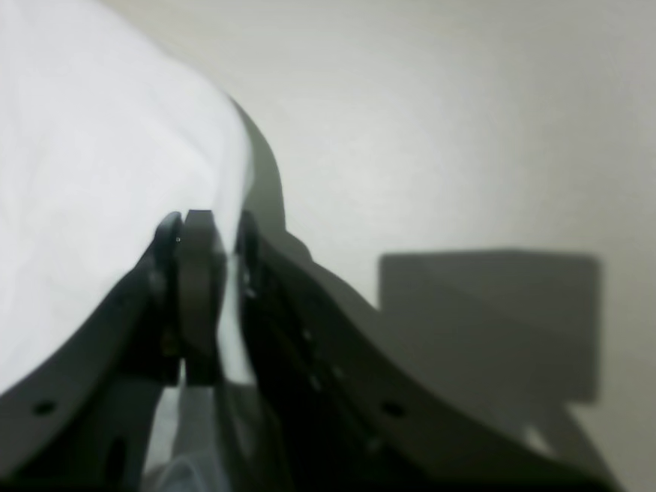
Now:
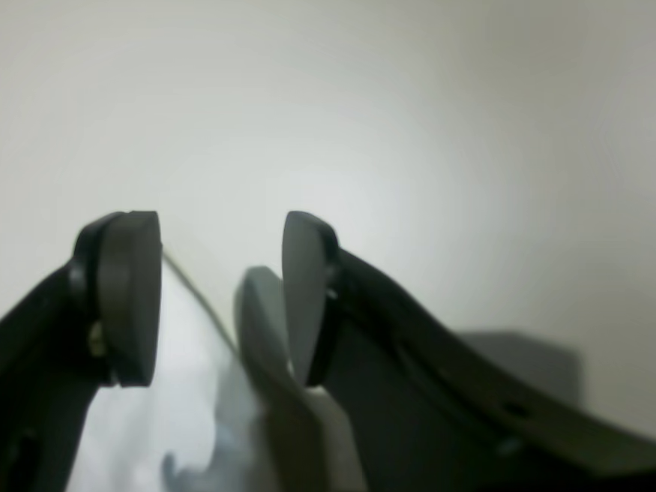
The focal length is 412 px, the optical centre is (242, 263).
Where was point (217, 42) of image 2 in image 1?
out of view
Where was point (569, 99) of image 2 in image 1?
out of view
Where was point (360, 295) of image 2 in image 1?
on the gripper
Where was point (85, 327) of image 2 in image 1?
on the gripper
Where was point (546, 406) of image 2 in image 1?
on the gripper
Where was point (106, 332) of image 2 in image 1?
on the gripper
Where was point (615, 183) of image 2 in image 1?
out of view
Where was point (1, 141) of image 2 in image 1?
out of view
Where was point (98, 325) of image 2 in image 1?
on the gripper
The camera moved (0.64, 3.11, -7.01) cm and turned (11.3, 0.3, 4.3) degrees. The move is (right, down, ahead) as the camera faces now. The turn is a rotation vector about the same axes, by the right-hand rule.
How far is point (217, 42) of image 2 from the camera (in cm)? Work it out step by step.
Match in image 1: out of view, so can't triangulate
Estimated depth ≈ 18.8 cm
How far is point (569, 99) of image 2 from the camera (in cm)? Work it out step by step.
Match in image 1: out of view, so can't triangulate
Estimated depth ≈ 13.9 cm
